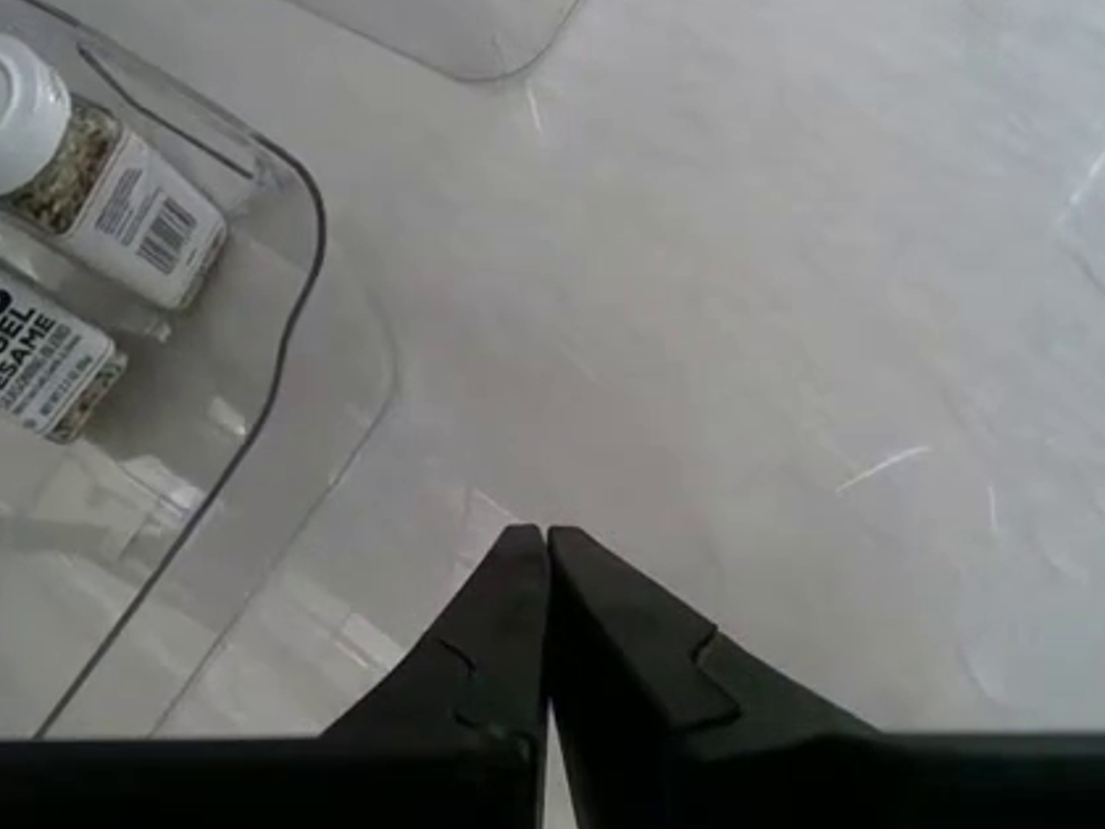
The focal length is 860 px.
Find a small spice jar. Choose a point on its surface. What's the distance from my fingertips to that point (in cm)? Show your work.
Where the fingertips would meet: at (553, 561), depth ≈ 10.9 cm
Small spice jar: at (14, 138), depth ≈ 23.4 cm
Forward = object depth − fingertip depth = 23.4 − 10.9 = 12.5 cm
Right of the fingertips ≈ -13.6 cm
Down from the fingertips ≈ -9.5 cm
Distance = √(forward² + right² + down²) = √(12.5² + (-13.6)² + (-9.5)²) = 20.8 cm
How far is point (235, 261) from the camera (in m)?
0.338
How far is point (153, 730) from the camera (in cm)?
30.2
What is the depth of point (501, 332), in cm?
31.1
